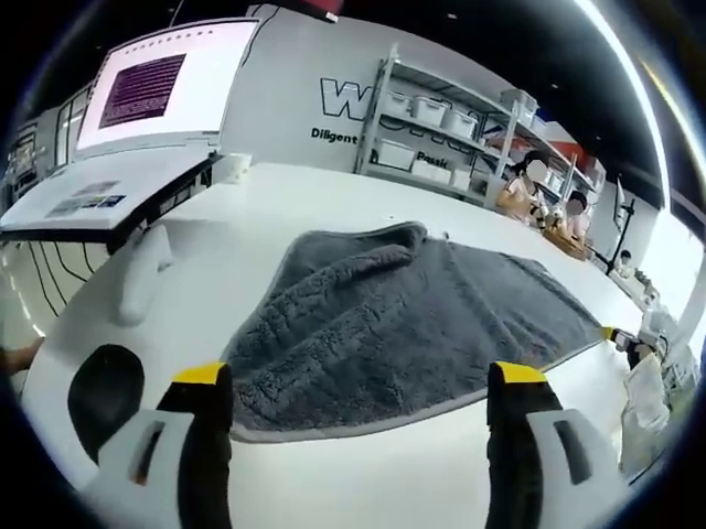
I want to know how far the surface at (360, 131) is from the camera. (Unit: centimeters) It's roughly 239.5 cm from the lens.
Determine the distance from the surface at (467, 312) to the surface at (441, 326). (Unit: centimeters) They're about 5.6 cm apart.
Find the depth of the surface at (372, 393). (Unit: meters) About 0.155 m.
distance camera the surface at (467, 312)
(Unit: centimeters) That's 26.7 cm.
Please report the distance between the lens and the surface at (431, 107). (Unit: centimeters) The depth is 176.7 cm.
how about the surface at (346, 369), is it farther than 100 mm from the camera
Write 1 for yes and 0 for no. 1
